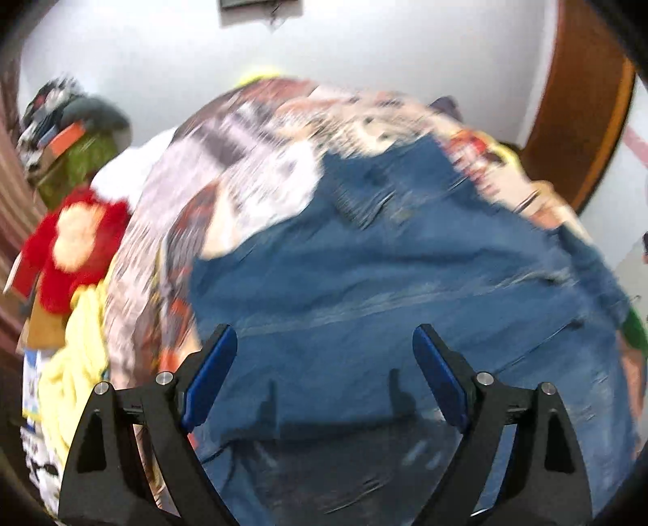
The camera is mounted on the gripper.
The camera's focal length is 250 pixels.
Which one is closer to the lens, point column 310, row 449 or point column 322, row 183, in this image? point column 310, row 449
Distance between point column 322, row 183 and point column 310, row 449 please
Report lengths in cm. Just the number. 27.5
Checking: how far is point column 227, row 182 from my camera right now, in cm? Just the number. 35.2
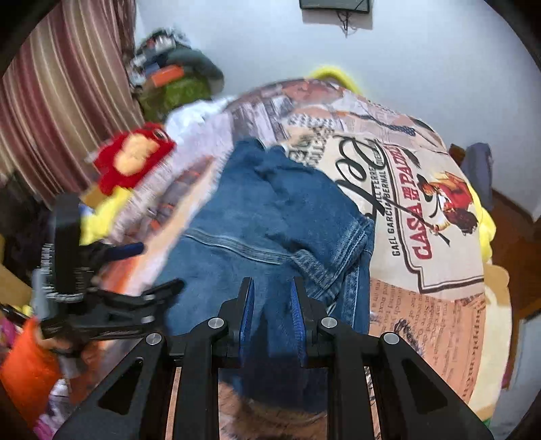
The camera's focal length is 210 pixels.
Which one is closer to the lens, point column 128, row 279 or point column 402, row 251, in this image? point column 402, row 251
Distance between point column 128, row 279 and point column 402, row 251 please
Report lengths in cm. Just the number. 47.1
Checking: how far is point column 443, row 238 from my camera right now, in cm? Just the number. 25.6
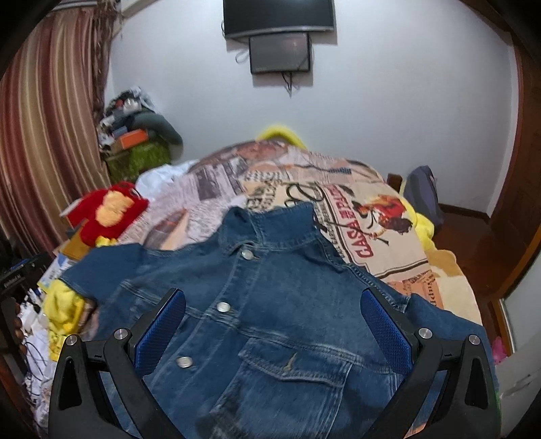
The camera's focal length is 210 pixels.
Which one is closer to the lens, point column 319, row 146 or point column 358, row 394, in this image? point column 358, row 394
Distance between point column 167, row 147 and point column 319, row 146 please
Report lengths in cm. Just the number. 132.3
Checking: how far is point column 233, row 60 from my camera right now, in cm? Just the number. 112.8
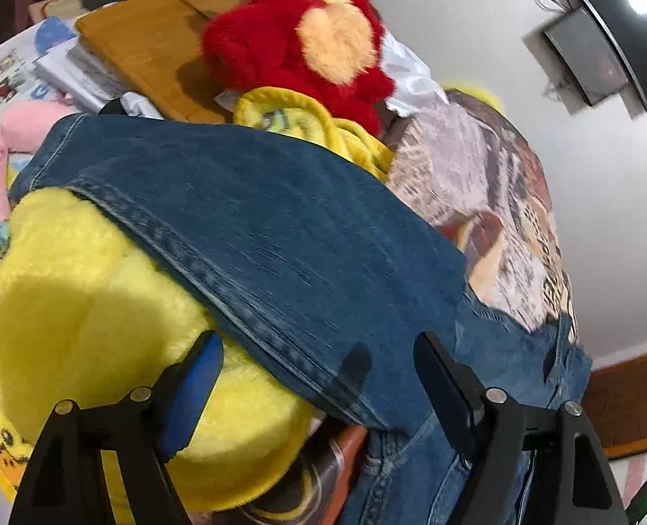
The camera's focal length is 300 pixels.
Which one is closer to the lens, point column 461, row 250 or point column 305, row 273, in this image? point column 305, row 273
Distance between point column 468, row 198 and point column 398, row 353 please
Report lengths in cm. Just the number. 32.5
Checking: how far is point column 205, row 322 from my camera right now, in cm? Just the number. 10.8
